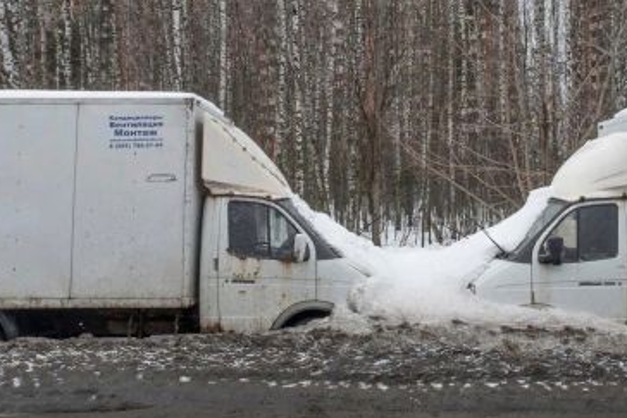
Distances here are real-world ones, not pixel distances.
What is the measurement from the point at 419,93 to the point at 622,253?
18682 mm

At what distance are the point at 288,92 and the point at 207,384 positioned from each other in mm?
14939

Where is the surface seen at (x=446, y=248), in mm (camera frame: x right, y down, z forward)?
(1772, 528, 10930)

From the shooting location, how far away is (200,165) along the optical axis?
968 centimetres

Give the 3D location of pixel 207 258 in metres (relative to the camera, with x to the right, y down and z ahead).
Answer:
(-1.17, 0.55, 9.57)

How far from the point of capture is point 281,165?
858 inches

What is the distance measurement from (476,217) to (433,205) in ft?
11.7

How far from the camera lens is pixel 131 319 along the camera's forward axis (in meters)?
9.87

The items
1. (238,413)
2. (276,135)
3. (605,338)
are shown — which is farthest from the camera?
(276,135)

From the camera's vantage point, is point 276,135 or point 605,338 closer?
point 605,338

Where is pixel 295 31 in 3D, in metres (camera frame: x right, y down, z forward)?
(-0.48, -4.65, 21.64)

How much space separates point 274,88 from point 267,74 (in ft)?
7.39

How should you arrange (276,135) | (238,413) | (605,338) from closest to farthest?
(238,413) < (605,338) < (276,135)

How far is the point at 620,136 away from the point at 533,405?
148 inches

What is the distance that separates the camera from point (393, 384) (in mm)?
7652

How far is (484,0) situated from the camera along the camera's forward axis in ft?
83.1

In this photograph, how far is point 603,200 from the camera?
29.8 ft

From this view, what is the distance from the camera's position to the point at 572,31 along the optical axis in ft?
72.7

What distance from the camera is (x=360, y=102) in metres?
17.8

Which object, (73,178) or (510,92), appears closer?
(73,178)

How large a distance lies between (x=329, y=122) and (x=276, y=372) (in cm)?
1551

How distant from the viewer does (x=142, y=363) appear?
27.6 feet

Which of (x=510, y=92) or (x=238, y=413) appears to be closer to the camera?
(x=238, y=413)
